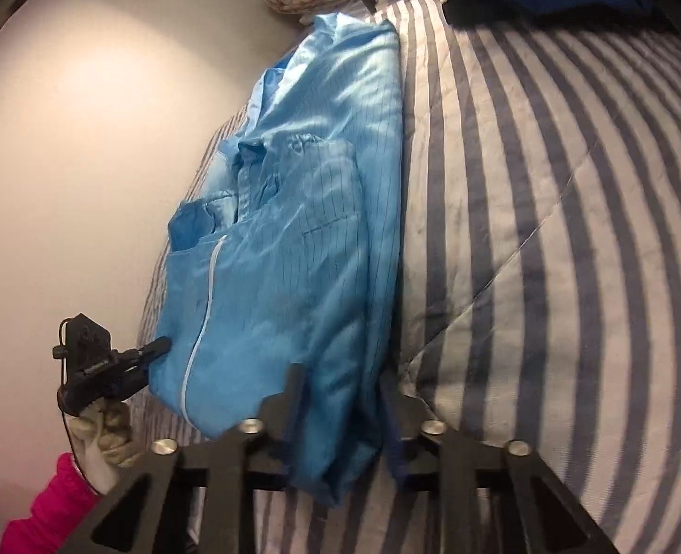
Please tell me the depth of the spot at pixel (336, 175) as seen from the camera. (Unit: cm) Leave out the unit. 14.9
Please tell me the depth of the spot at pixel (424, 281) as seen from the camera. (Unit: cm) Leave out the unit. 12.9
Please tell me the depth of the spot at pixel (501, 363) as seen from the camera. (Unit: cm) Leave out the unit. 9.3
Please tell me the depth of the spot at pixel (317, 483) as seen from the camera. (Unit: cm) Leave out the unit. 10.5
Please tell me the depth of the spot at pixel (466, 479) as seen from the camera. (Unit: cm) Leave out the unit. 5.3
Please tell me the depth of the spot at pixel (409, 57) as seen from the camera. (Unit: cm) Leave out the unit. 22.1
